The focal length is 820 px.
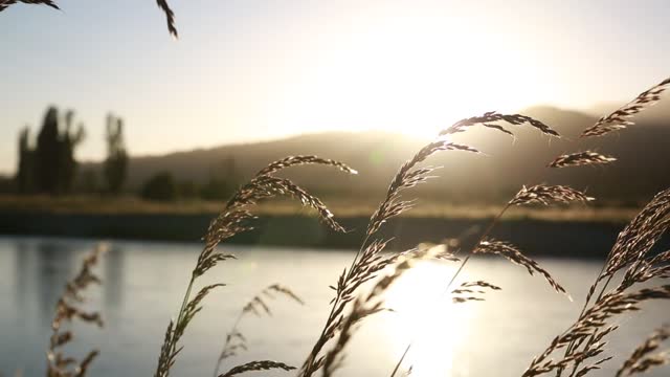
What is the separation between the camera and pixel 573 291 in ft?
66.1

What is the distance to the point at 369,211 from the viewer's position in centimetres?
5181

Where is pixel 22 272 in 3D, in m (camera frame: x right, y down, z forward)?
(-9.00, 2.43, 23.75)

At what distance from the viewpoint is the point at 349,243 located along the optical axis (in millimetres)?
40688

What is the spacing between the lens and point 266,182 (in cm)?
200

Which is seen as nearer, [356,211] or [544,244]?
[544,244]

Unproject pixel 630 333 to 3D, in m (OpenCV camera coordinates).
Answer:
(5.53, 2.71, 15.43)

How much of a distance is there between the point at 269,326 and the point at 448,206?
1868 inches

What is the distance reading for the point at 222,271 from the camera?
25.1 meters

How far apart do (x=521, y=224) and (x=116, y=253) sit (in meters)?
19.3

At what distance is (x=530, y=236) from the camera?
3853 cm

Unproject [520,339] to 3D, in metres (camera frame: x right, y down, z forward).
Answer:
(3.26, 2.66, 14.48)

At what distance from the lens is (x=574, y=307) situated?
19125 millimetres

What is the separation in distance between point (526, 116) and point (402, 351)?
1256 centimetres

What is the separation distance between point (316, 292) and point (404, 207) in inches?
736

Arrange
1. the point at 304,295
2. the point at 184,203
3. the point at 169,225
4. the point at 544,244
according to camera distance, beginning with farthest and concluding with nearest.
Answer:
the point at 184,203, the point at 169,225, the point at 544,244, the point at 304,295

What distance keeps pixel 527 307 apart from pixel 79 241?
89.8ft

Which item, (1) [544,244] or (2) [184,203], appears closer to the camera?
(1) [544,244]

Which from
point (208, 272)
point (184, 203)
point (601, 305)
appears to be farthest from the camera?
point (184, 203)

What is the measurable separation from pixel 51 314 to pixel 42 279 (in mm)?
6216

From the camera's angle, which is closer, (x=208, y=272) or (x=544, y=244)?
(x=208, y=272)

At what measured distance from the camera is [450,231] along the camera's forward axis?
38.6 metres

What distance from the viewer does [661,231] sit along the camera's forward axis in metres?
2.04
